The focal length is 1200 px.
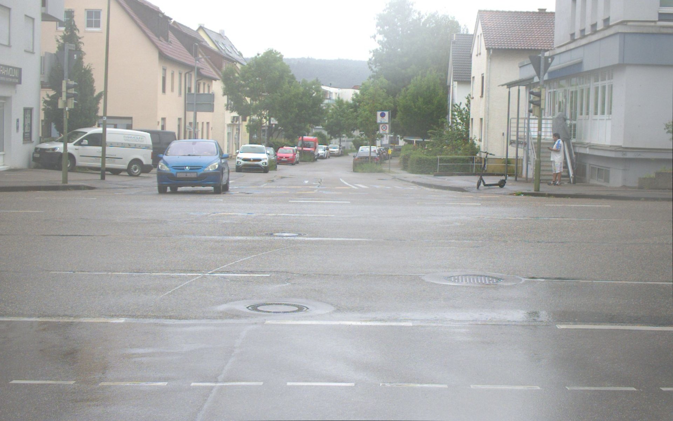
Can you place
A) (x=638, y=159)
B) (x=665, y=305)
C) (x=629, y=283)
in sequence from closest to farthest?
1. (x=665, y=305)
2. (x=629, y=283)
3. (x=638, y=159)

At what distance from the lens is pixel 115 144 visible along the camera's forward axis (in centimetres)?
3948

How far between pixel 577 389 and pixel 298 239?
37.0 ft

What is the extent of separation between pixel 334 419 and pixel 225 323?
4.66 meters

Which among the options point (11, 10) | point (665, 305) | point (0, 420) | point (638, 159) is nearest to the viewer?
point (0, 420)

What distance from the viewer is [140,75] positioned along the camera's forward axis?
65797 mm

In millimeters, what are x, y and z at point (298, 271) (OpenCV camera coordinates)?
(-495, 887, 16463)

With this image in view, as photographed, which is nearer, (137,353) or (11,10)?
(137,353)

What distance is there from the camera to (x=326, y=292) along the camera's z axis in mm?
14524

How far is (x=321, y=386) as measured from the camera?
902 cm

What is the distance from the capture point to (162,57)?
216 ft

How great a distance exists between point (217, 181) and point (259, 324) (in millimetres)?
20011

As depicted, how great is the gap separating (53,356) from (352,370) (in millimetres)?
2701

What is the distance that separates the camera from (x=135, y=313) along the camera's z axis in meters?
13.2

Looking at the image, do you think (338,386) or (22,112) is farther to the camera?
(22,112)

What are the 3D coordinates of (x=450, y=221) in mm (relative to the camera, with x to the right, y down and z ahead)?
(2280, 303, 23518)

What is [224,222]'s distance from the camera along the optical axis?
898 inches

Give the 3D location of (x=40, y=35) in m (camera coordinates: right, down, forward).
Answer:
(-11.42, -6.57, 46.71)

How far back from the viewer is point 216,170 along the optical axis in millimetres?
32095

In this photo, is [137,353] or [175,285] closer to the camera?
[137,353]

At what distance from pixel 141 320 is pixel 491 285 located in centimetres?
494

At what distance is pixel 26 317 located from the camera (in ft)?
41.2

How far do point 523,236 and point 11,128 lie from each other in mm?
27177
